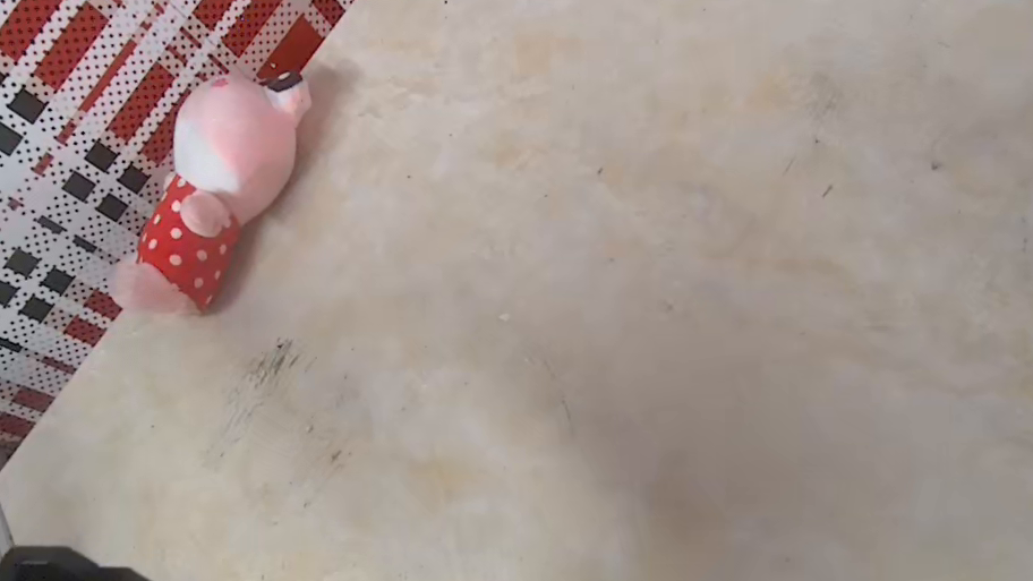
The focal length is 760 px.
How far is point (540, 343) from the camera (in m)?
0.45
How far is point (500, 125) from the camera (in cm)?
52.4
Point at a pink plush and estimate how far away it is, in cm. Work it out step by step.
Position in the image: (235, 139)
Edges: (167, 312), (257, 84)
Span in pixels = √((257 − 167)² + (312 − 84)²) = 245 px
Actual span ≈ 17.2 cm
Depth = focal length × actual span / span in pixels = 760 × 17.2 / 245 = 53.4 cm
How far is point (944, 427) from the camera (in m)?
0.33
